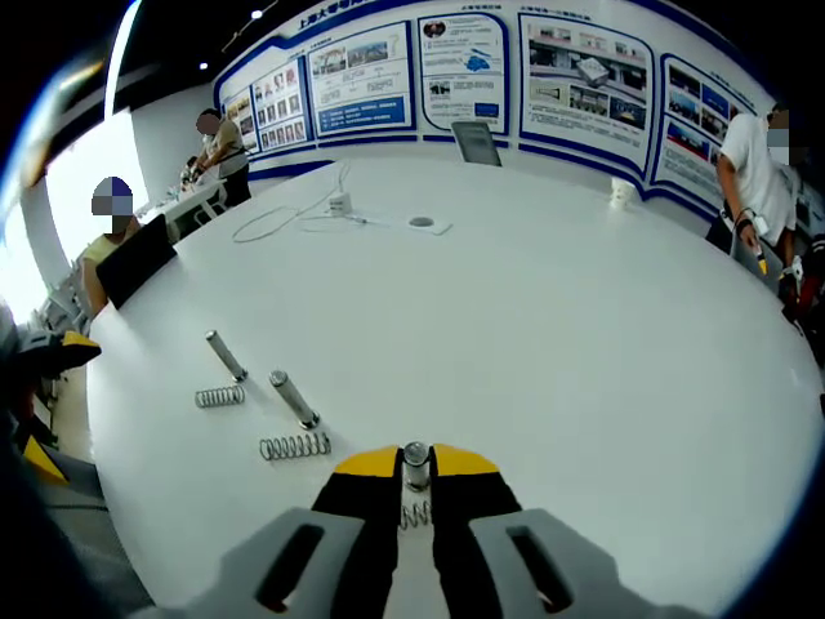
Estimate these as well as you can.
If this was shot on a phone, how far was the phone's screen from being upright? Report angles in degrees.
41
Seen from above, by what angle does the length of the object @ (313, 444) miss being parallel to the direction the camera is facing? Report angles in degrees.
78
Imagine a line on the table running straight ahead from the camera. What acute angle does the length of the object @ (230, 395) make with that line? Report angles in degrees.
79
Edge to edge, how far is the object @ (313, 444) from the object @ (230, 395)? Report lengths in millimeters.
47
